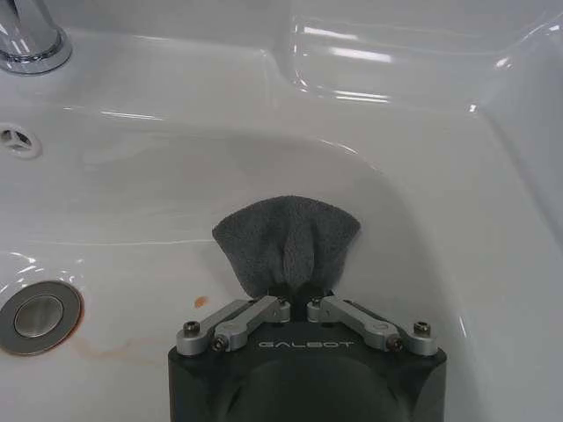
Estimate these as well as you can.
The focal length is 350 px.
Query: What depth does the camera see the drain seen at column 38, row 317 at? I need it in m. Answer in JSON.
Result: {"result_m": 0.272}
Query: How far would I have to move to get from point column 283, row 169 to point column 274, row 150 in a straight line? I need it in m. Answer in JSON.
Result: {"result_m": 0.015}
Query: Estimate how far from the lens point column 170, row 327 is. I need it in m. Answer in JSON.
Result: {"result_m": 0.272}
